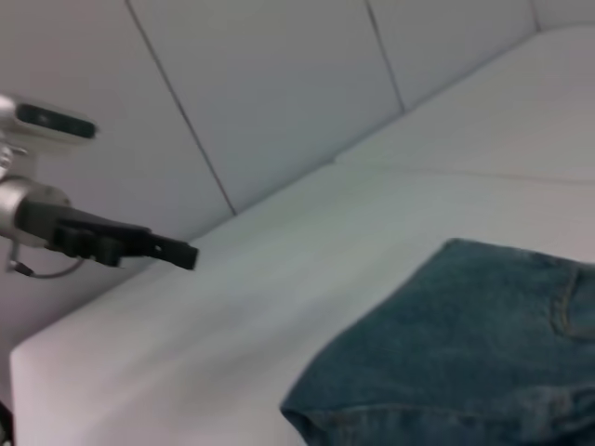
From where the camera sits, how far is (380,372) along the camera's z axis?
0.450 meters

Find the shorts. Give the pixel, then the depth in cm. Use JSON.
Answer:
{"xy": [465, 353], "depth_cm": 41.8}

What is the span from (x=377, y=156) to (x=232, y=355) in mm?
496

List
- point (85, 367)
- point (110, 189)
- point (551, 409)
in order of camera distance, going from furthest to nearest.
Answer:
point (110, 189)
point (85, 367)
point (551, 409)

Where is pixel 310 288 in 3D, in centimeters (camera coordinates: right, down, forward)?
(0.9, 7.1, 62.5)

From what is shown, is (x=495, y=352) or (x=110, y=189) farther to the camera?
(x=110, y=189)

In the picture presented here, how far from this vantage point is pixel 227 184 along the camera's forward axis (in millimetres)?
949

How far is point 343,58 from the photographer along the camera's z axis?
3.285ft

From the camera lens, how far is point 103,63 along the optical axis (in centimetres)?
81.7

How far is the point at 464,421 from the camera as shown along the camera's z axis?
0.365 m

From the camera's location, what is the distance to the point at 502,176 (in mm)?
680

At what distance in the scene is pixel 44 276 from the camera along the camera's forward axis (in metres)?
0.842

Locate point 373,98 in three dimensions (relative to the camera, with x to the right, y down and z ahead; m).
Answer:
(0.131, -0.237, 1.054)

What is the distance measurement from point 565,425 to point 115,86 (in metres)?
0.729

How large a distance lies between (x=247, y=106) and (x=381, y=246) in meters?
0.405

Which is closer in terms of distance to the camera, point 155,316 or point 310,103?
point 155,316

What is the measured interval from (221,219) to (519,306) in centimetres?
60.6

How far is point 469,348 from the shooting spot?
0.420 m
